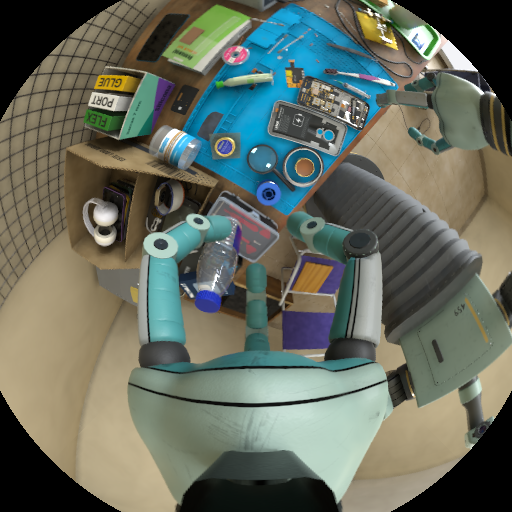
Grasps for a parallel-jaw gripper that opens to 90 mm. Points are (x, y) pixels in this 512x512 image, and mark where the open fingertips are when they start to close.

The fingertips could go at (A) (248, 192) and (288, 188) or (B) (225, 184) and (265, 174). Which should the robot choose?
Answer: A

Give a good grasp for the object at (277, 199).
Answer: [[252, 193], [284, 189]]

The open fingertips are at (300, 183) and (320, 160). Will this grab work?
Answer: No

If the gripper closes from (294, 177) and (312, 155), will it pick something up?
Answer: Yes

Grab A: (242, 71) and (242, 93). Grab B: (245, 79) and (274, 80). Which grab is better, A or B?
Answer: A

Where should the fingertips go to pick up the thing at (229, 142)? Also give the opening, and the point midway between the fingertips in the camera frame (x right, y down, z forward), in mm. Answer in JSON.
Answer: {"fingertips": [[250, 90], [261, 71]], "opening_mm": 50, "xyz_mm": [0, -322, 205]}

